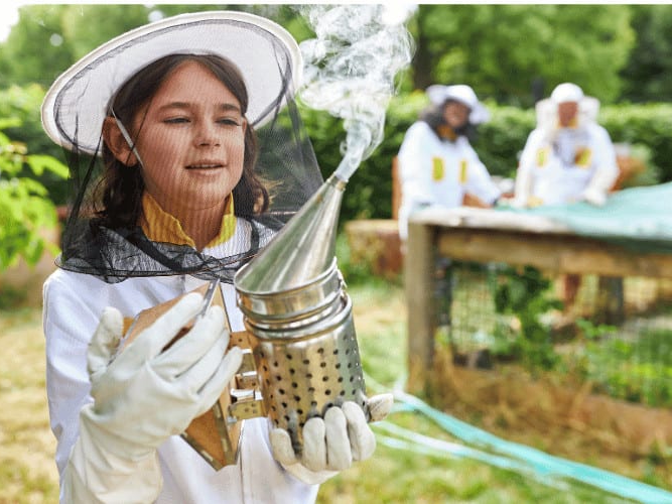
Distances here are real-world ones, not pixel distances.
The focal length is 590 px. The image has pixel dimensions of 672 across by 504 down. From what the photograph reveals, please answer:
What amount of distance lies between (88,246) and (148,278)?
153mm

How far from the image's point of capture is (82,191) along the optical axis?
4.38ft

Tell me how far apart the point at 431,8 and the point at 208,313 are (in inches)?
840

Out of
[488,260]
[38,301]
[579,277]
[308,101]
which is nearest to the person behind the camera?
[308,101]

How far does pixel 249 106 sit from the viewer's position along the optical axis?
4.68ft

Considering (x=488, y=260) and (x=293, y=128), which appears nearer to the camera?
(x=293, y=128)

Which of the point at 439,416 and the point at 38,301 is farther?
the point at 38,301

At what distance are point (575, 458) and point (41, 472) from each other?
125 inches

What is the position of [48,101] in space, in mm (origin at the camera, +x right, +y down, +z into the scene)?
(-636, -334, 1315)

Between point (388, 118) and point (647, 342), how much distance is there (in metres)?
6.16

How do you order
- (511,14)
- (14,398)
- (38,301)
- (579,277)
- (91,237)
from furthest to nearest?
(511,14) > (38,301) > (579,277) > (14,398) > (91,237)

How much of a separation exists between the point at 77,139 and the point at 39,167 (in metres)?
1.23

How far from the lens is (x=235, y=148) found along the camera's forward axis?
1.33 meters

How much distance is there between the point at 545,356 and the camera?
3.85 meters

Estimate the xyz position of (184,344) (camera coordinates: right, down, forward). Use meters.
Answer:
(-0.26, 0.16, 1.01)

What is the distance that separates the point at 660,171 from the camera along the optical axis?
1198 centimetres

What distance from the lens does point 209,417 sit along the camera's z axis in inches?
43.6

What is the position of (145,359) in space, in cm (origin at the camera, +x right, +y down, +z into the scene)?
(-32, 18, 100)

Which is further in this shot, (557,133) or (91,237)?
(557,133)

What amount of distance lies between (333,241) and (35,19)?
1.53m

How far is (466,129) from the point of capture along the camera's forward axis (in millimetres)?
6006

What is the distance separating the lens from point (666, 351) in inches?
201

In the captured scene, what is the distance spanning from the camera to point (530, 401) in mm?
3865
